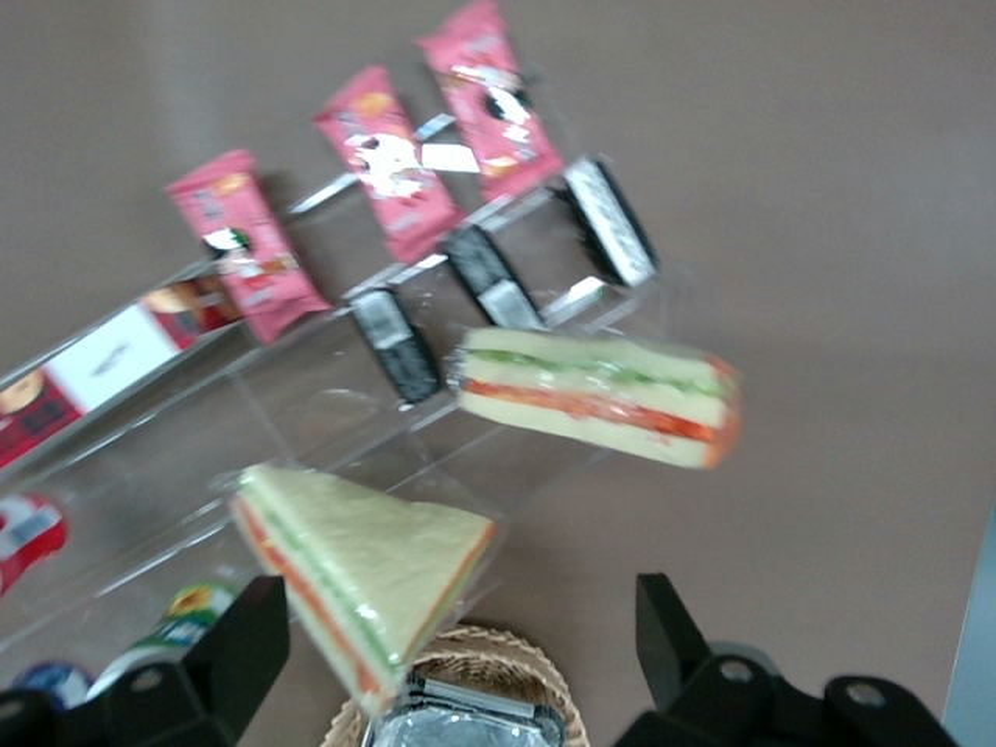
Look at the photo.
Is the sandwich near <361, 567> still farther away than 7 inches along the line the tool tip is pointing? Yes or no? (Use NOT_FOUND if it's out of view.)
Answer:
No.
